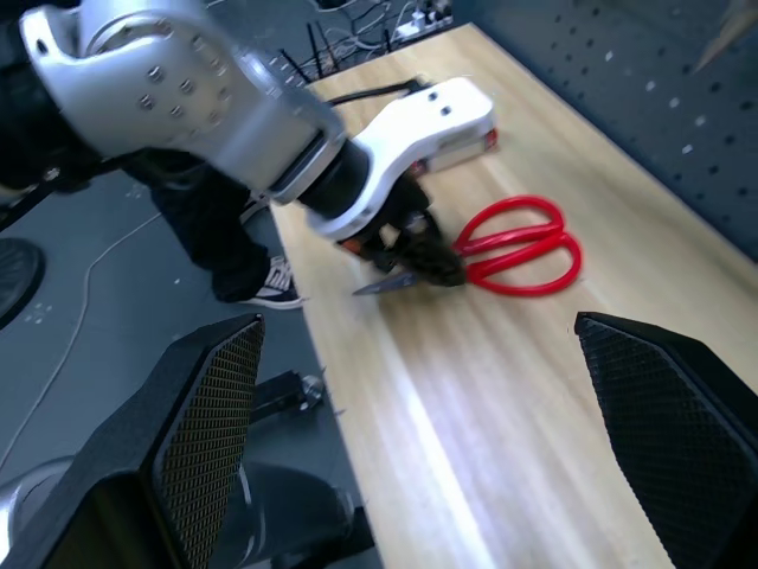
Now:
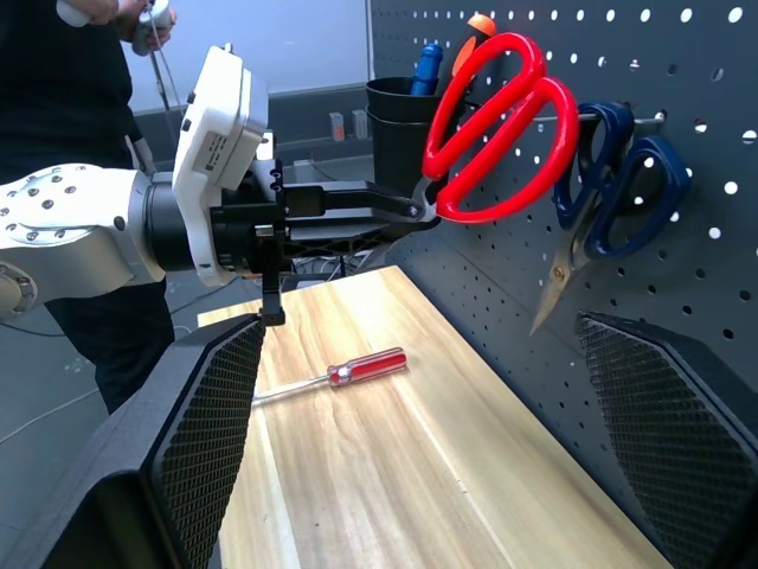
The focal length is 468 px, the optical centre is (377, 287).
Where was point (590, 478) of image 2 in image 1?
[743, 256]
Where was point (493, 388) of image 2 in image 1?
[610, 160]
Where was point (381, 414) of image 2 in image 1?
[474, 201]
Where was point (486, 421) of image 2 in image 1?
[604, 200]
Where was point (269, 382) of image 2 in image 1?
hidden
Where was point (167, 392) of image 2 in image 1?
on the gripper
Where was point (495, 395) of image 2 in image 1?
[614, 169]
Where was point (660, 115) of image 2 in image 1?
out of view
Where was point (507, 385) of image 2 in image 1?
[627, 157]
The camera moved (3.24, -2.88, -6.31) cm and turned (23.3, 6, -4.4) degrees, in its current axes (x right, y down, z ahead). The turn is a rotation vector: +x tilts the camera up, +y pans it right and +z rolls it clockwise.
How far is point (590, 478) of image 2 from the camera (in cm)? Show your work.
Same point in image 1: (743, 256)
Lens distortion: small
Without the rotation = (743, 256) rotated by (-23.3, -6, 4.4) degrees = (685, 475)
Shift in x = 685 − 590 = 95 px
Pixels from centre = 685 − 377 = 308 px
Depth = (focal length × move right − pixels from centre × move ahead) ÷ shift = (468 × 3.24 − 308 × (-6.31)) ÷ 95 = (1516.32 − (-1943.48)) ÷ 95 = 3459.8 ÷ 95 = 36.4 cm
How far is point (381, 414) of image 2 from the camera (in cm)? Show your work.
Same point in image 1: (474, 201)
Lens distortion: small
Without the rotation = (474, 201) rotated by (-23.3, -6, 4.4) degrees = (423, 400)
Shift in x = 423 − 381 = 42 px
Pixels from centre = 423 − 377 = 46 px
Depth = (focal length × move right − pixels from centre × move ahead) ÷ shift = (468 × 3.24 − 46 × (-6.31)) ÷ 42 = (1516.32 − (-290.26)) ÷ 42 = 1806.58 ÷ 42 = 43.0 cm
